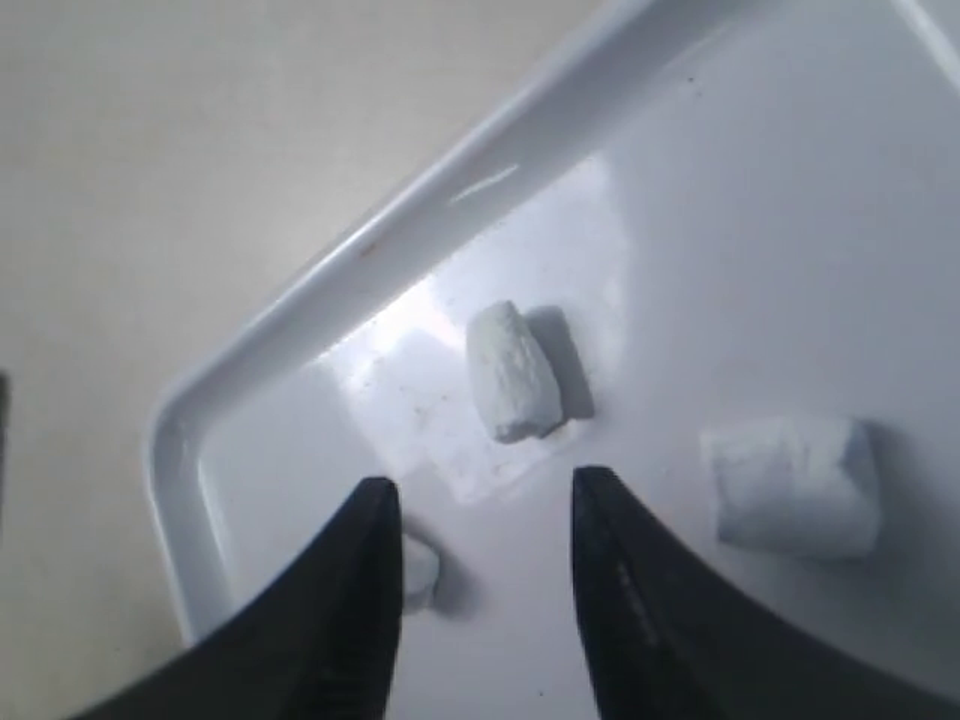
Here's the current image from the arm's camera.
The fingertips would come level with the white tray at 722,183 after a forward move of 0.039 meters.
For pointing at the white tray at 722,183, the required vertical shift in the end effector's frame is up.
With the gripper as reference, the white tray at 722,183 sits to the right.
